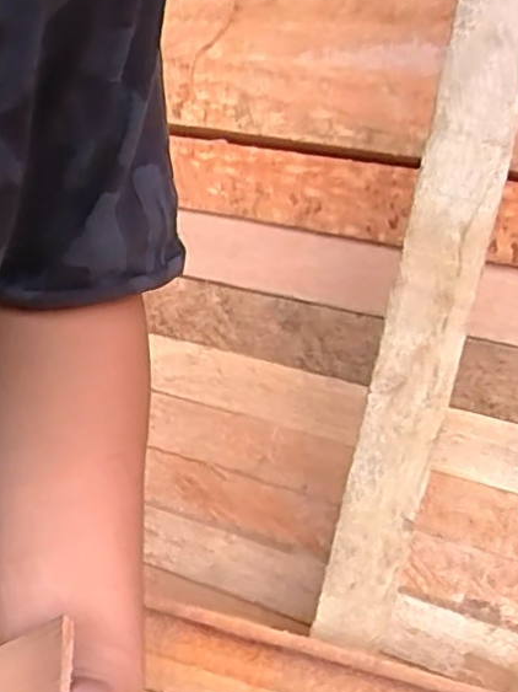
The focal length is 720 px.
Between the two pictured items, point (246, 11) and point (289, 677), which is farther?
point (246, 11)

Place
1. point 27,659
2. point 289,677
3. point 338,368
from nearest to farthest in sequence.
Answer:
point 27,659 → point 289,677 → point 338,368

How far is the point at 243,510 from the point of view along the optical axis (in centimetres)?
63.0

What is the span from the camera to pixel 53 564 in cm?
26.2

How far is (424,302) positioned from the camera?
0.447 meters

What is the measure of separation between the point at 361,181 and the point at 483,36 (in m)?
0.155

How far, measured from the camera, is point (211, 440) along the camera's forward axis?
2.078ft

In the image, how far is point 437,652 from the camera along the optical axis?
550 mm

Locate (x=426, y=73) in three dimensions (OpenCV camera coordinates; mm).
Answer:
(123, -200, 573)

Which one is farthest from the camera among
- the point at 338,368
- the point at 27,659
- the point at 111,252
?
the point at 338,368

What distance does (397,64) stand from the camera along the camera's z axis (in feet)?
1.883

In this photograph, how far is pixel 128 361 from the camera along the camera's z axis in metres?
0.328

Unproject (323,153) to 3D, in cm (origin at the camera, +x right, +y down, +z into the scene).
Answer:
(4.8, -14.6, 58.1)

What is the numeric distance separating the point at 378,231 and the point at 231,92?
0.169m

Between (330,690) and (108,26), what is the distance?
14.13 inches

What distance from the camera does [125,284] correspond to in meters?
0.311

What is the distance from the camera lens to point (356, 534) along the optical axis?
47.1 cm

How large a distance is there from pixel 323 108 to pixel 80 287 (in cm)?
34.7

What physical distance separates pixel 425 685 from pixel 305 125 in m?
0.417

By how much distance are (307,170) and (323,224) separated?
4.4 centimetres

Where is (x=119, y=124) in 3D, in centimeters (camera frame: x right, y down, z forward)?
(-5.4, -8.2, 28.0)

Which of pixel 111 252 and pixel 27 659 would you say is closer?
pixel 27 659

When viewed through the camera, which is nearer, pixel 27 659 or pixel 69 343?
pixel 27 659
